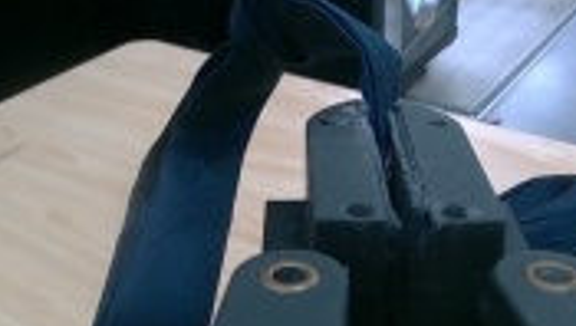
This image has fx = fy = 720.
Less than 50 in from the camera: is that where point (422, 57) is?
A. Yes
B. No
B. No
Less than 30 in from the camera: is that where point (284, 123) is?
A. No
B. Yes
B. Yes
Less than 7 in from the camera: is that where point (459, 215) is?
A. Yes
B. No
A. Yes
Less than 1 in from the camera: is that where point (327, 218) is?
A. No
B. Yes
A. No
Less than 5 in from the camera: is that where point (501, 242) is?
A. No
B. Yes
B. Yes
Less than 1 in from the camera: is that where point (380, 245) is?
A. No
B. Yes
A. No
